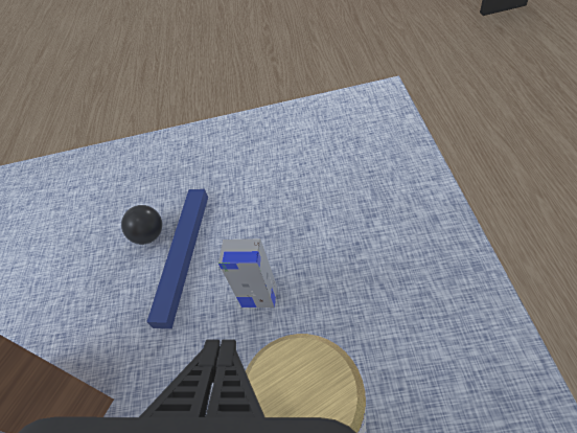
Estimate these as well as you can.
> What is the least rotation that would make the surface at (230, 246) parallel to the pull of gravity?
90 degrees
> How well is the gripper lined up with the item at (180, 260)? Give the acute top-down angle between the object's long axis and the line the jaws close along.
82 degrees
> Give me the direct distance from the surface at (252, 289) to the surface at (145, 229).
0.14 m
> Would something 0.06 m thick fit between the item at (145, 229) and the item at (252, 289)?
Yes
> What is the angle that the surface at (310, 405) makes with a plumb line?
90 degrees
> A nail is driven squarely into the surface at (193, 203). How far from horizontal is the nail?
89 degrees
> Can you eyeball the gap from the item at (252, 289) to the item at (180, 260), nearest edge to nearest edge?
0.06 m
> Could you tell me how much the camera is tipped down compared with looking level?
51 degrees
